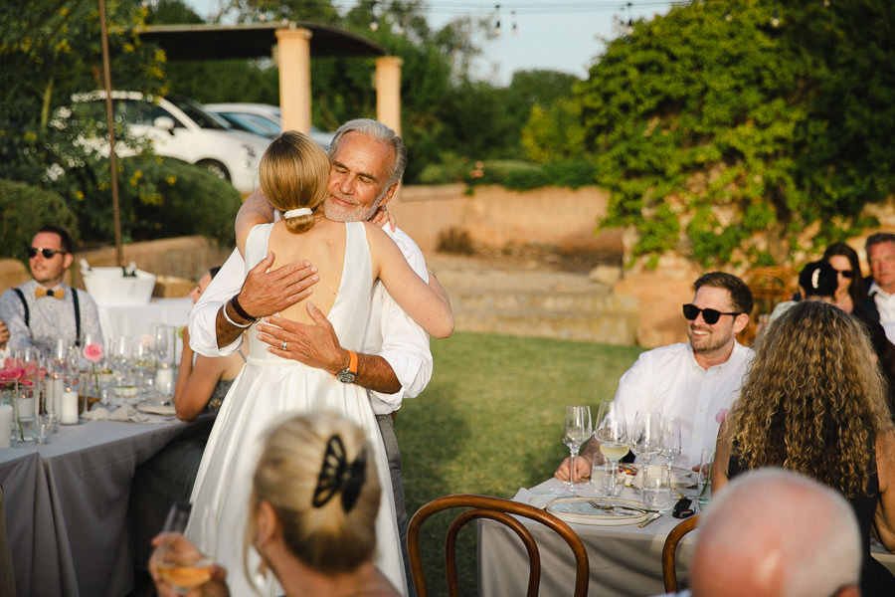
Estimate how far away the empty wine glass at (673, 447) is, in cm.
304.7
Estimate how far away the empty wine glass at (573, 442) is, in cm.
310.0
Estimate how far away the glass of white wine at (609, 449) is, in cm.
304.1
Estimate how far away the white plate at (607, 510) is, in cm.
283.8
